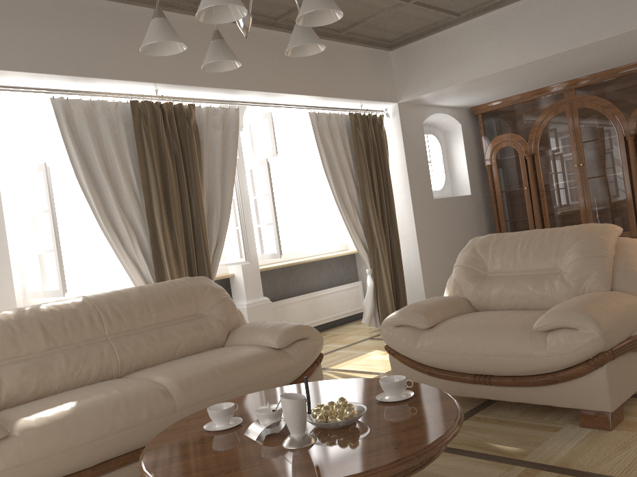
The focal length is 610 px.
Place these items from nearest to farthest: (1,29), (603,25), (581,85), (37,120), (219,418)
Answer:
(219,418) < (1,29) < (37,120) < (603,25) < (581,85)

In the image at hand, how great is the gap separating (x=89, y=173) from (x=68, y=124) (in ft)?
1.17

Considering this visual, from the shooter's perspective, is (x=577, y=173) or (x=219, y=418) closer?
(x=219, y=418)

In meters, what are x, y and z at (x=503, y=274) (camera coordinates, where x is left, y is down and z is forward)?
(-1.11, 0.22, 3.66)

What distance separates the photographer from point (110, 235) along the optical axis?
421 cm

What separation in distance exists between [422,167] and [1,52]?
4285 millimetres

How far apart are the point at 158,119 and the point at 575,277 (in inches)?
119

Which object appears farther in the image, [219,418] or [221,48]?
[221,48]

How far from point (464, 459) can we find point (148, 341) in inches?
70.8

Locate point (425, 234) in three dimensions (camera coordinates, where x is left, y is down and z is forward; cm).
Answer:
(-116, -5, 655)

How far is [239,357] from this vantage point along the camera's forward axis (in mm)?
3280

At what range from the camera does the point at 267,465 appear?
186cm

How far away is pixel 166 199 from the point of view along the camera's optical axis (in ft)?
14.6

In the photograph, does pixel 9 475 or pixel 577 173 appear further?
pixel 577 173

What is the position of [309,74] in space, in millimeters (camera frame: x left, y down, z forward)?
(81, -1491, 5500)

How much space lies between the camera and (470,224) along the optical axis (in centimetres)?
721

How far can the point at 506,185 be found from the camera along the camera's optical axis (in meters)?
7.20

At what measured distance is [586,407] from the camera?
9.27ft

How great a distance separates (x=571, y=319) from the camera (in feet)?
9.21

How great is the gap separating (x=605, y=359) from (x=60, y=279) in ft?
10.9

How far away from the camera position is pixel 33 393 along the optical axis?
116 inches

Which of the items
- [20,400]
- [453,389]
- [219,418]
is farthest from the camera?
[453,389]

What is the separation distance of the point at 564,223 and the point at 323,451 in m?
5.64
